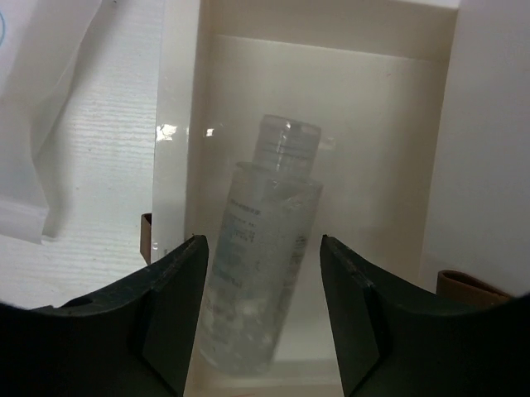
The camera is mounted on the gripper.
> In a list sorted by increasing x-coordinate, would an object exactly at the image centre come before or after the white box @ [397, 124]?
Before
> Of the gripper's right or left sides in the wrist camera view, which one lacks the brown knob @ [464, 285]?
Left
